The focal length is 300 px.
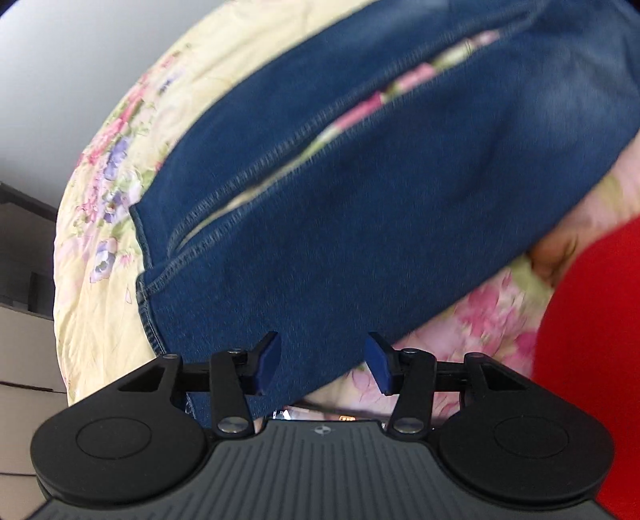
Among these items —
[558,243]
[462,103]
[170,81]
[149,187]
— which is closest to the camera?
[558,243]

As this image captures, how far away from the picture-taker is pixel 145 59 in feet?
3.356

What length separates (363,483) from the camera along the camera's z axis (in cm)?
4.5

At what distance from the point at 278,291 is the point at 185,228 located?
0.147 metres

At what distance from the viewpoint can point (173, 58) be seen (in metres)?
0.532

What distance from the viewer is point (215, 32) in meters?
0.475

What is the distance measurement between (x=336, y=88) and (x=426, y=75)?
93 mm

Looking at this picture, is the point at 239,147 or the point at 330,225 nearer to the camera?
the point at 330,225

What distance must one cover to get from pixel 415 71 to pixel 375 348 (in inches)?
10.39

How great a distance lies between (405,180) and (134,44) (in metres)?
1.620

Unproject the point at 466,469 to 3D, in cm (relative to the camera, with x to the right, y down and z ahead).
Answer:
(2.9, 4.0, 4.4)

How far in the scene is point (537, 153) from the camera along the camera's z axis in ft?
0.535

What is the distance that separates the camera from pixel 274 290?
20.9 centimetres

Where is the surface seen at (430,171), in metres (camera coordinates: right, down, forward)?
(0.076, -0.067, 0.190)

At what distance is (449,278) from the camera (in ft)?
0.563

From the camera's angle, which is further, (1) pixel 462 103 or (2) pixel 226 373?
(1) pixel 462 103

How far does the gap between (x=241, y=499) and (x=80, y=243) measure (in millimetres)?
610

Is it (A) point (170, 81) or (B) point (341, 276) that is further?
(A) point (170, 81)

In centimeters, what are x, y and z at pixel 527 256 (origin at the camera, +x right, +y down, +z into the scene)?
(13.1, -0.7, 15.6)

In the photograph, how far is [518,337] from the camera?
14.7 cm

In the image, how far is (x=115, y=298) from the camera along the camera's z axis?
0.316 m

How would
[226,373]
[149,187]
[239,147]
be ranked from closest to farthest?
1. [226,373]
2. [239,147]
3. [149,187]

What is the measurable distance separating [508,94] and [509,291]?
6.32 inches
